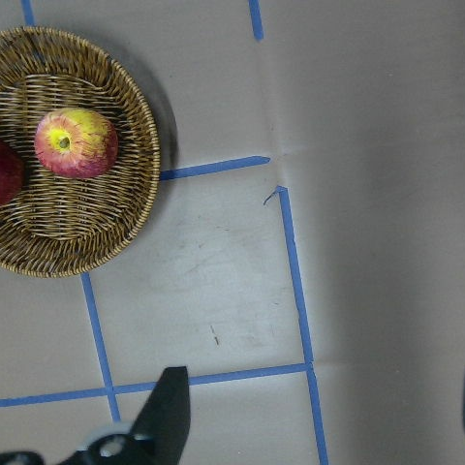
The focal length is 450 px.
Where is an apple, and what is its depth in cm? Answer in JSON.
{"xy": [75, 143], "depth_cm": 41.1}
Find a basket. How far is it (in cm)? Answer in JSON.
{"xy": [65, 258], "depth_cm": 47.8}
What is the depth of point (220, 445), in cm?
52.2
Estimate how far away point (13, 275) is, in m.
0.507
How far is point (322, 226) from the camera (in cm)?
48.1
